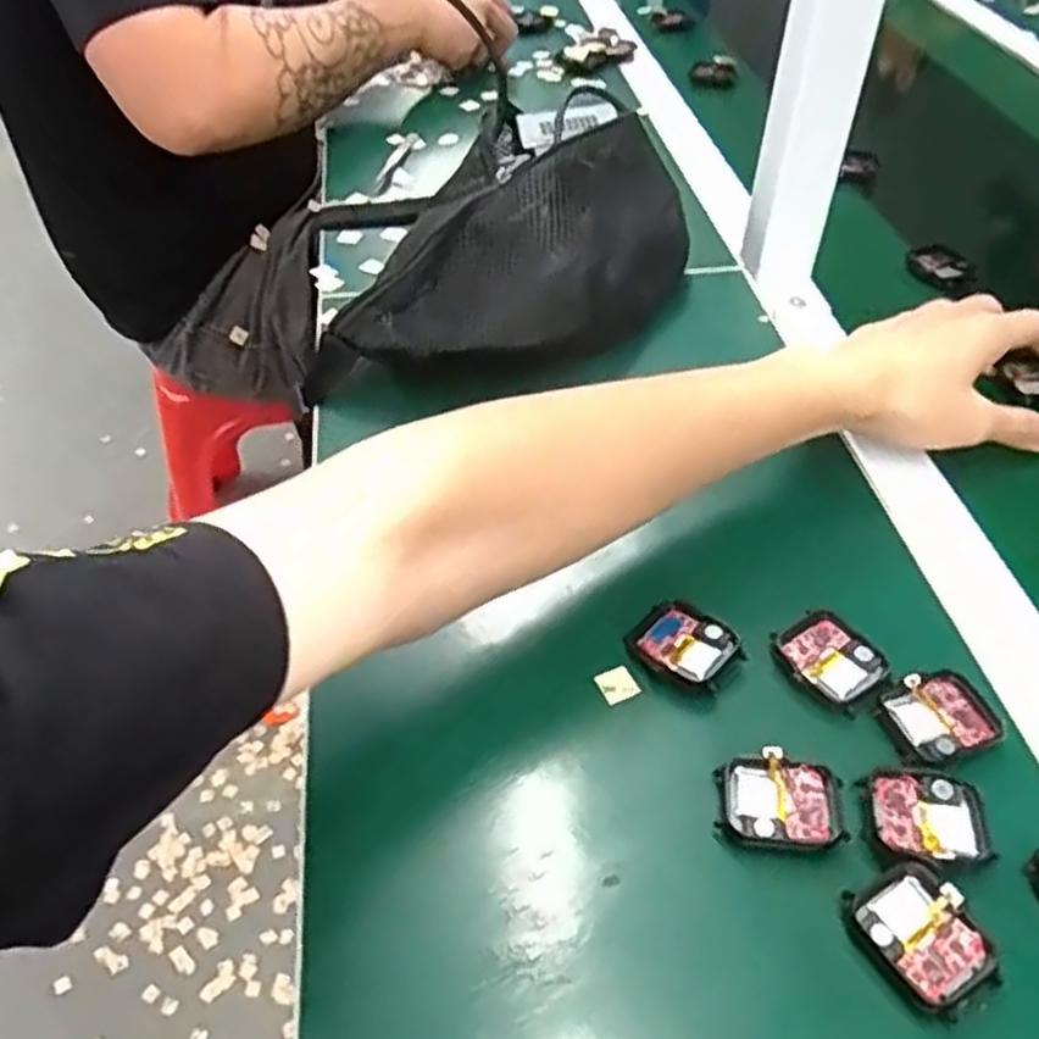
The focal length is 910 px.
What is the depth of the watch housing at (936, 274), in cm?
64.8
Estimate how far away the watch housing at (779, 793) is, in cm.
35.5
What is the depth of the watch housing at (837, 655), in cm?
40.0
